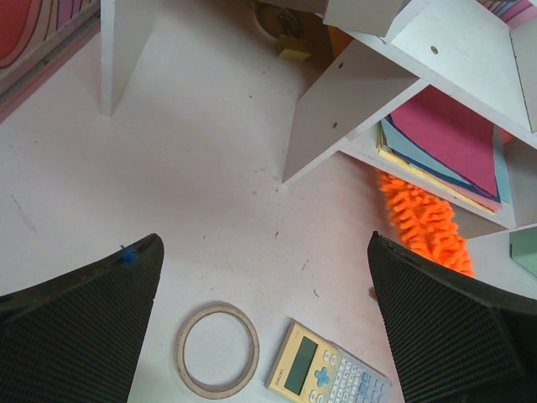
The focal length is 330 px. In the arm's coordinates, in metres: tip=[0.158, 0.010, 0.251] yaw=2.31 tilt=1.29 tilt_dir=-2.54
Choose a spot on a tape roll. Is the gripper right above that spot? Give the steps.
Tape roll: at (215, 392)
Going straight down, the gripper lands at: (167, 294)
Gap right in the image ≈ 0.058 m
Gap up in the image ≈ -0.096 m
Image right, in the arm's axes = (cos(yaw), sin(yaw)) = (cos(2.31), sin(2.31)) = (-0.674, 0.739)
Image up, in the arm's axes = (-sin(yaw), cos(yaw)) = (-0.739, -0.674)
Move = gap right * image right + gap up * image up = 0.058 * (-0.674, 0.739) + (-0.096) * (-0.739, -0.674) = (0.032, 0.108) m
New position = tip + move = (0.158, 0.010) + (0.032, 0.108) = (0.190, 0.118) m
Distance to move = sqrt(0.032^2 + 0.108^2) = 0.113 m
Lined up (within 0.02 m)? 0.113 >= 0.02, so no
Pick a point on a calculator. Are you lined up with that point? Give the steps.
Calculator: at (314, 371)
Going straight down, the gripper lands at: (167, 294)
Gap right in the image ≈ 0.173 m
Gap up in the image ≈ -0.080 m
Image right, in the arm's axes = (cos(yaw), sin(yaw)) = (cos(2.31), sin(2.31)) = (-0.674, 0.739)
Image up, in the arm's axes = (-sin(yaw), cos(yaw)) = (-0.739, -0.674)
Move = gap right * image right + gap up * image up = 0.173 * (-0.674, 0.739) + (-0.080) * (-0.739, -0.674) = (-0.057, 0.182) m
New position = tip + move = (0.158, 0.010) + (-0.057, 0.182) = (0.101, 0.192) m
Distance to move = sqrt((-0.057)^2 + 0.182^2) = 0.191 m
Lined up (within 0.02 m)? 0.191 >= 0.02, so no
